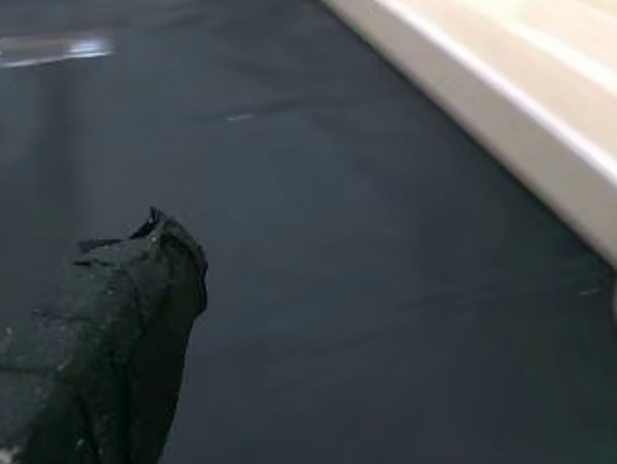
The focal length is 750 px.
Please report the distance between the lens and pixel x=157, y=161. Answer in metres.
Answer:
0.395 m
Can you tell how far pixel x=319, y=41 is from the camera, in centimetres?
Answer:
54.1 cm
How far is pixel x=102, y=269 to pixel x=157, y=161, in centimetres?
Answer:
31.8 cm
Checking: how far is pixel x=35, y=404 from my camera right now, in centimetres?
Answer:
6.5 cm
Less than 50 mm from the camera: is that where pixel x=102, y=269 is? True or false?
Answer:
false
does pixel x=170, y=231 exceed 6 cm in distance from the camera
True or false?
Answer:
true
